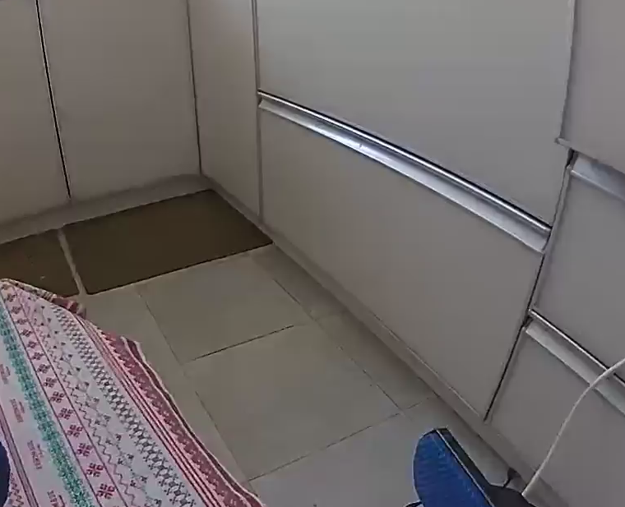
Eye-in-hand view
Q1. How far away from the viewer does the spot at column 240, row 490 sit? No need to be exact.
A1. 44 centimetres

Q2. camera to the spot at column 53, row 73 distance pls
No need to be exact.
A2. 115 centimetres

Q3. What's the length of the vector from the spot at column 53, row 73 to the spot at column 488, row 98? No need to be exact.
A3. 108 centimetres

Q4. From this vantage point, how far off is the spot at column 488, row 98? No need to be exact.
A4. 59 centimetres

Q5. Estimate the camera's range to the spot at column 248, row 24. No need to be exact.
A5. 103 centimetres

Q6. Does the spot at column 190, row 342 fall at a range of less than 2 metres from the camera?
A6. yes

